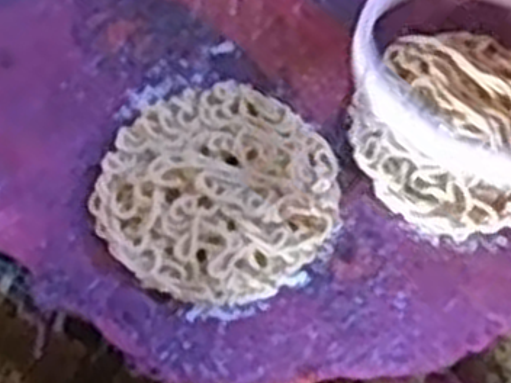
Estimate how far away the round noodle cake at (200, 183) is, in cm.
38.7
